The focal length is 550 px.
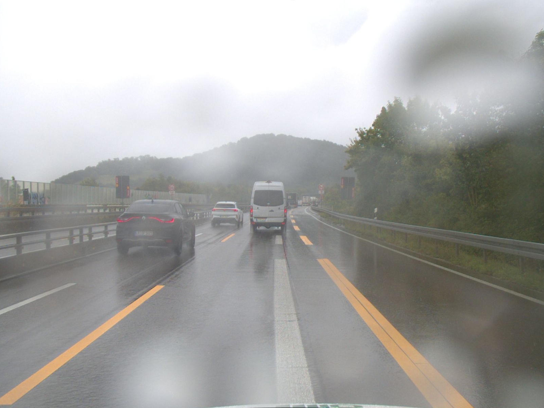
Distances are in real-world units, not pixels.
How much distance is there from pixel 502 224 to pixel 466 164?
186 inches

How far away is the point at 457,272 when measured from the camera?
12286 millimetres

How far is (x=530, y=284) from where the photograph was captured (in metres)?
10.4

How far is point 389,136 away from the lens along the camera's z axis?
4463cm

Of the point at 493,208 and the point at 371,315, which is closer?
the point at 371,315

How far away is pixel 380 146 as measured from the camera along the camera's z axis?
45.7 meters

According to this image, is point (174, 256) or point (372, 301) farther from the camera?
point (174, 256)

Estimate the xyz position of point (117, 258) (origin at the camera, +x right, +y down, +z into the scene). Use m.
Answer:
(-4.02, 1.37, 14.50)

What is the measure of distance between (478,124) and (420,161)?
507 inches

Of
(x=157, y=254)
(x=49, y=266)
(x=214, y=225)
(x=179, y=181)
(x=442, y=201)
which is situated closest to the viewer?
(x=49, y=266)

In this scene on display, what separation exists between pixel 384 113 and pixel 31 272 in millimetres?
37427

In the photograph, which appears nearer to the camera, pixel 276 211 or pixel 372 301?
pixel 372 301

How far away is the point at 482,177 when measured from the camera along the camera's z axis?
24143mm

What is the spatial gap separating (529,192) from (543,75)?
12.6ft

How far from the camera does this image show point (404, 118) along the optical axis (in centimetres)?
4394

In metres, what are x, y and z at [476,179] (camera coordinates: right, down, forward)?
(9.11, -1.03, 24.11)

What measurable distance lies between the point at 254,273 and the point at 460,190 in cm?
1149

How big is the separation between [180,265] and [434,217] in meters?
18.3

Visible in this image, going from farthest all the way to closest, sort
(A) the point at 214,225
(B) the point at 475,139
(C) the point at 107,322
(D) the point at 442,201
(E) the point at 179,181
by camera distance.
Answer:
(E) the point at 179,181 > (A) the point at 214,225 > (D) the point at 442,201 > (B) the point at 475,139 > (C) the point at 107,322

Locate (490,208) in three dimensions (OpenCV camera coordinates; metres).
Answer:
(8.57, 0.17, 21.32)

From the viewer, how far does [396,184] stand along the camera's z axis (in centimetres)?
3948

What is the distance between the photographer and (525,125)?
1899cm

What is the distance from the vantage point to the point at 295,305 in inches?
321
